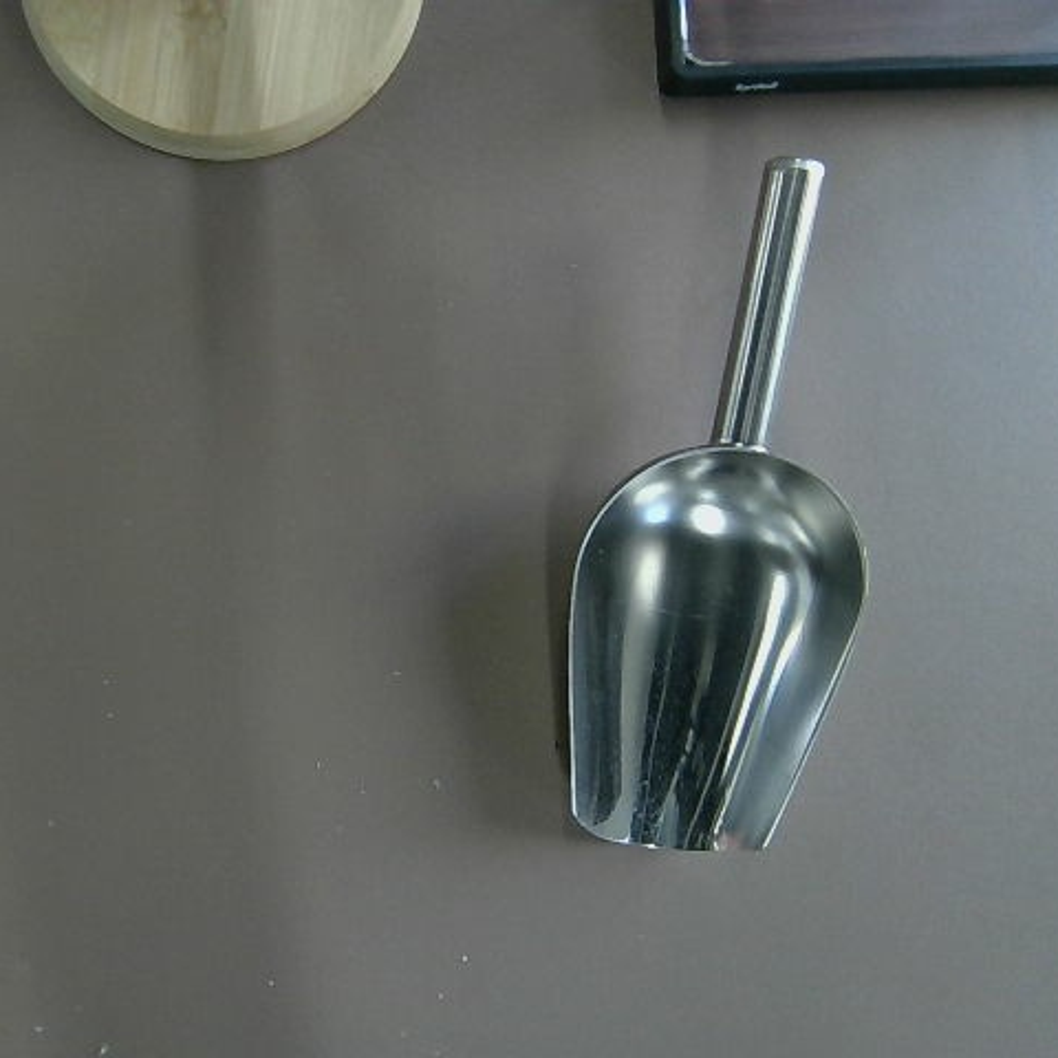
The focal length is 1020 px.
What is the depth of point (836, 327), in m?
0.376
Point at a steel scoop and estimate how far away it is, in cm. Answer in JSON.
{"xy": [713, 664], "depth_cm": 35.1}
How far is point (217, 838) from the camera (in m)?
0.367
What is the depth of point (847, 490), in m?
0.374
